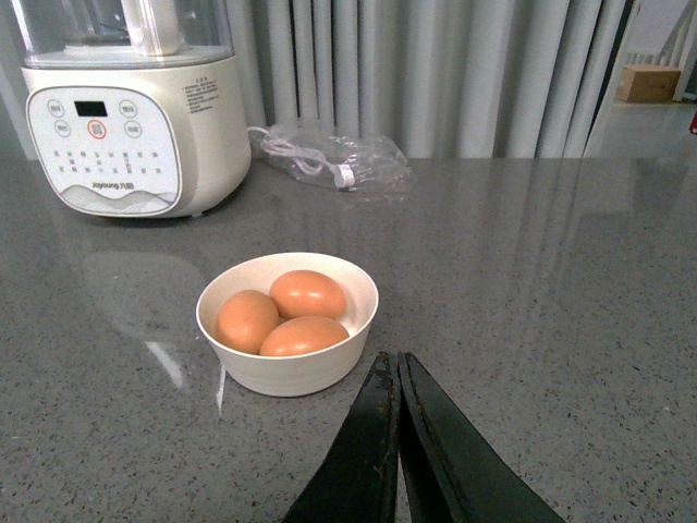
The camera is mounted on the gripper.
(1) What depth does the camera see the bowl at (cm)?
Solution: About 25.1 centimeters from the camera.
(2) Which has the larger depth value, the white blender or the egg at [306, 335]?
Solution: the white blender
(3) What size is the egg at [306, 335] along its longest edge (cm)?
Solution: It measures roughly 5.0 centimeters.
